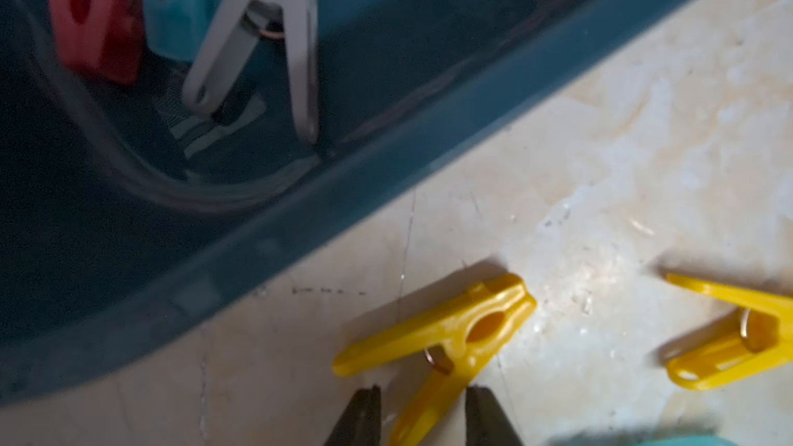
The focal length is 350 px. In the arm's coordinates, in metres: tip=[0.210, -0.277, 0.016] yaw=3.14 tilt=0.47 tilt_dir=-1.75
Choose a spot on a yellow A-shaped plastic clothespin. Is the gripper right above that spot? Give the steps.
Yellow A-shaped plastic clothespin: pixel (450, 333)
Going straight down, the gripper lands at: (420, 406)
Error right in the picture ≈ 0.008 m
Error up in the picture ≈ 0.019 m
Picture right, in the arm's axes = (cos(yaw), sin(yaw)) = (cos(3.14), sin(3.14)) = (-1.000, 0.002)
Picture up, in the arm's axes = (-sin(yaw), cos(yaw)) = (-0.002, -1.000)
Move = error right × picture right + error up × picture up = 0.008 × (-1.000, 0.002) + 0.019 × (-0.002, -1.000) = (-0.008, -0.019) m
New position = tip + move = (0.210, -0.277) + (-0.008, -0.019) = (0.202, -0.296) m
Distance to move = √((-0.008)² + (-0.019)²) = 0.021 m
Lined up (within 0.02 m)? 0.021 ≥ 0.02, so no
